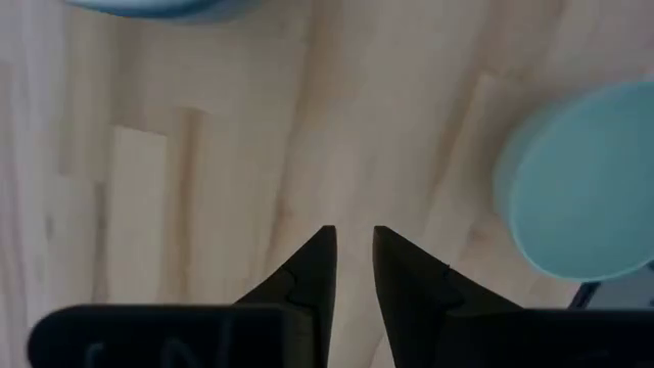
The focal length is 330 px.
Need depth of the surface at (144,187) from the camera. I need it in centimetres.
Somewhere near 27.2 centimetres.
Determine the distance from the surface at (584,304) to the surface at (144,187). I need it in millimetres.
roughly 469 millimetres
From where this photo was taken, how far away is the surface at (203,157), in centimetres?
Close to 26.9 centimetres.
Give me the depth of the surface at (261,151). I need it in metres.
Its depth is about 0.272 metres.
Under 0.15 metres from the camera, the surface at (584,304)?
No
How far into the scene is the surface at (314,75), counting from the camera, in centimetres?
Roughly 25.6 centimetres.
